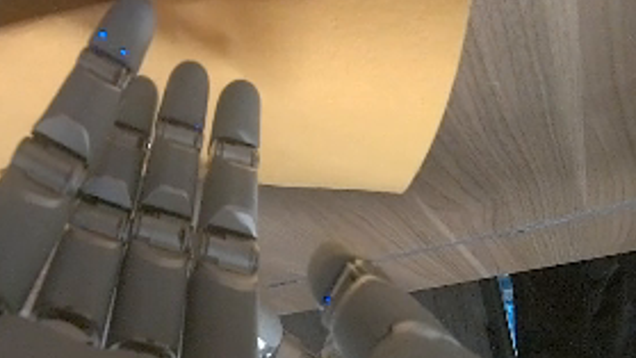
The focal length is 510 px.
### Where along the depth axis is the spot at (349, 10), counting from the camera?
162 mm.

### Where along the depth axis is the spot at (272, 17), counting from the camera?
161 mm.

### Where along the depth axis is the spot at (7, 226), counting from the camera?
79 mm.

